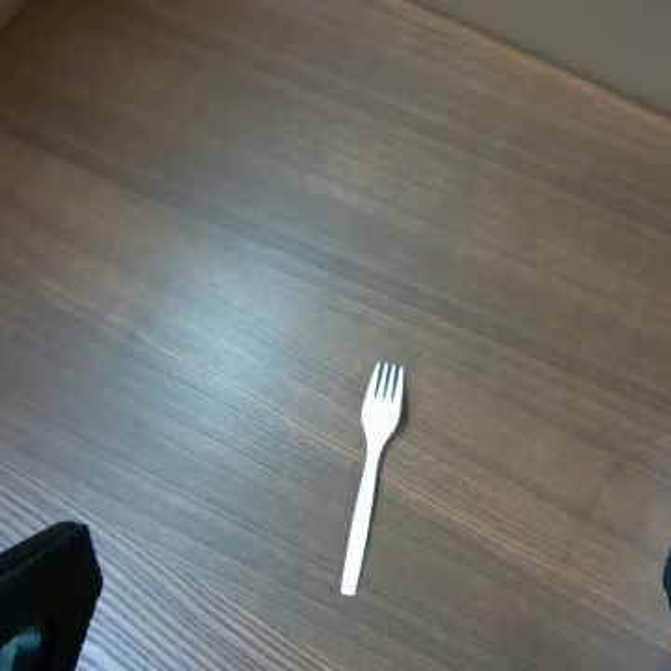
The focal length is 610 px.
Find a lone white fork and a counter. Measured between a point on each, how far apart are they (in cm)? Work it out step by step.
Lone white fork: pixel (368, 478), depth ≈ 44.1 cm
Counter: pixel (630, 280), depth ≈ 48.0 cm
Gap in the image plane ≈ 25.5 cm
Depth gap = 48.0 - 44.1 = 3.9 cm
Total distance = √(gap in the image plane² + depth gap²) = √(25.5² + 3.9²) = 25.8 cm
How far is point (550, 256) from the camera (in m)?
0.487
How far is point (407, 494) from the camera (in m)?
0.443
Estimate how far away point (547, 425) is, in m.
0.454
